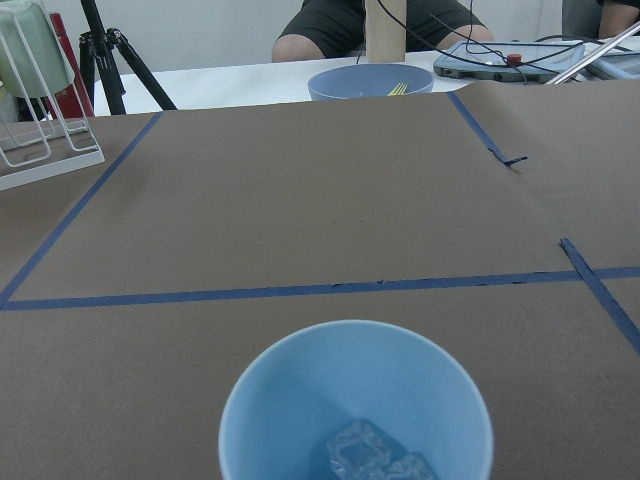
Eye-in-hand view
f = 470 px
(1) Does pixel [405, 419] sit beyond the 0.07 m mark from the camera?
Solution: yes
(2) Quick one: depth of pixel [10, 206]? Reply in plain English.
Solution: Looks like 0.447 m.
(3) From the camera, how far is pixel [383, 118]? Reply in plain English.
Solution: Its depth is about 0.570 m.
